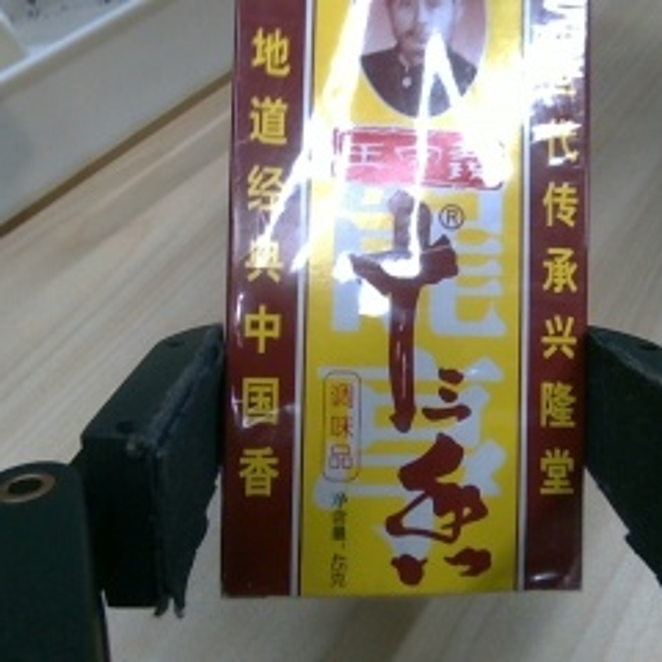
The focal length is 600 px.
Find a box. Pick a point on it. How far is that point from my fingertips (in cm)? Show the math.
Where the fingertips would meet: pixel (401, 371), depth ≈ 11.4 cm
Box: pixel (404, 393), depth ≈ 9.0 cm
Forward = object depth - fingertip depth = 9.0 - 11.4 = -2.4 cm
Right of the fingertips ≈ -0.2 cm
Down from the fingertips ≈ 0.2 cm
Distance = sqrt(forward^2 + right^2 + down^2) = sqrt((-2.4)^2 + (-0.2)^2 + 0.2^2) = 2.4 cm
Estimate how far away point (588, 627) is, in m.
0.139
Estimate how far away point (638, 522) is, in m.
0.080
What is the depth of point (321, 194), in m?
0.092
